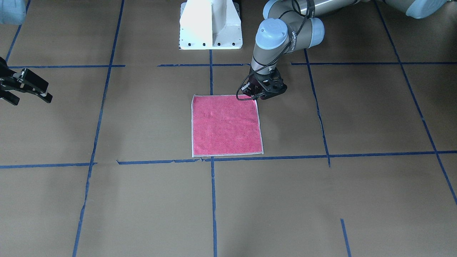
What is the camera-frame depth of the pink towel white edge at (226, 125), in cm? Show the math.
Physical span ≈ 24.9 cm
Edge pixels: (191, 125), (261, 125)
Span in pixels = 261 - 191 = 70 px
Focal length ≈ 250 px
Depth = focal length * physical span / span in pixels = 250 * 24.9 / 70 = 88.9 cm
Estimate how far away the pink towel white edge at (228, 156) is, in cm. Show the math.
Physical span ≈ 24.2 cm
Edge pixels: (192, 157), (263, 154)
Span in pixels = sqrt((263 - 192)^2 + (157 - 154)^2) = 71 px
Depth = focal length * physical span / span in pixels = 250 * 24.2 / 71 = 85.2 cm
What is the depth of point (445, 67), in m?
1.051
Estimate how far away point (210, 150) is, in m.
0.845
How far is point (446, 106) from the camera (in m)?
0.965
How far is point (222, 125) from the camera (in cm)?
88.6
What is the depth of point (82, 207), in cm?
75.5
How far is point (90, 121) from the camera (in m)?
0.875
